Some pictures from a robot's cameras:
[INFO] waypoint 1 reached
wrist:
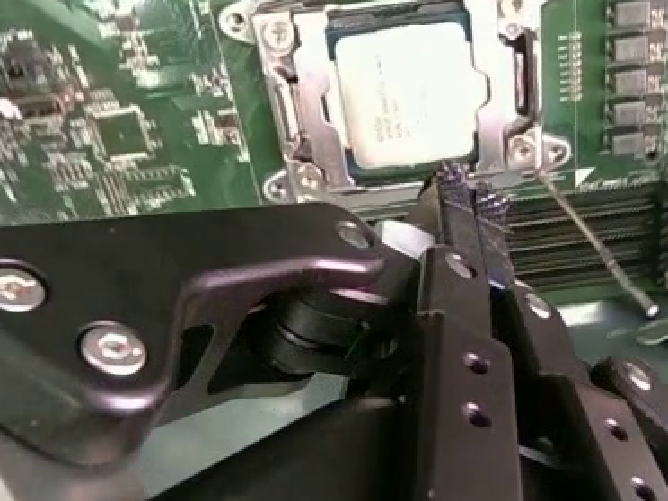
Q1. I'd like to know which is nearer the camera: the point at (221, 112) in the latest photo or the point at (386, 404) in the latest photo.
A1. The point at (386, 404) in the latest photo.

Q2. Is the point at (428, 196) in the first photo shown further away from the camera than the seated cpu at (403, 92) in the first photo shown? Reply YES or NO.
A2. NO.

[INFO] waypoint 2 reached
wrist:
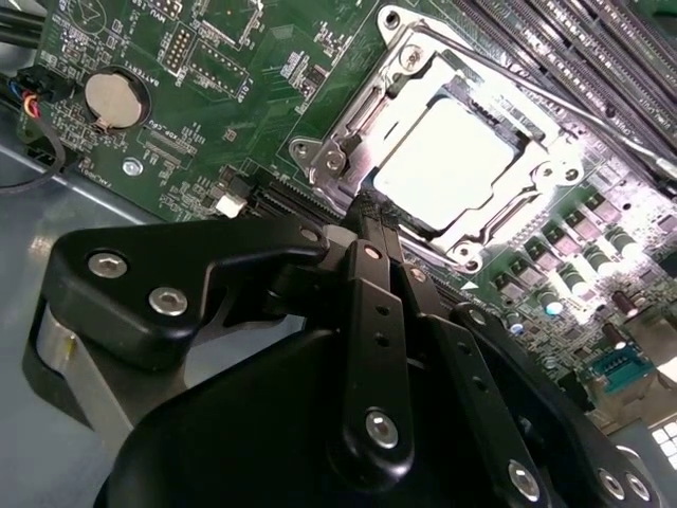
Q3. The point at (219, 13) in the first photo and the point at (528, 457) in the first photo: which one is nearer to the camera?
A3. The point at (528, 457) in the first photo.

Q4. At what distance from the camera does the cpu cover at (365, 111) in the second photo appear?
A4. Around 15.0 centimeters.

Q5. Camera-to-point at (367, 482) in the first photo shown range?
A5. Around 7.5 centimeters.

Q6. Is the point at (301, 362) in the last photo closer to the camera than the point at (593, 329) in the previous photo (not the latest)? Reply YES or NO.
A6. YES.

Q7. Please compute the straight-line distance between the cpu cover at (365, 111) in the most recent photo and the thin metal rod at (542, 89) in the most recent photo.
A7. Around 6.4 centimeters.

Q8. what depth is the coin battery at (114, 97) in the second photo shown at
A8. Around 15.0 centimeters.

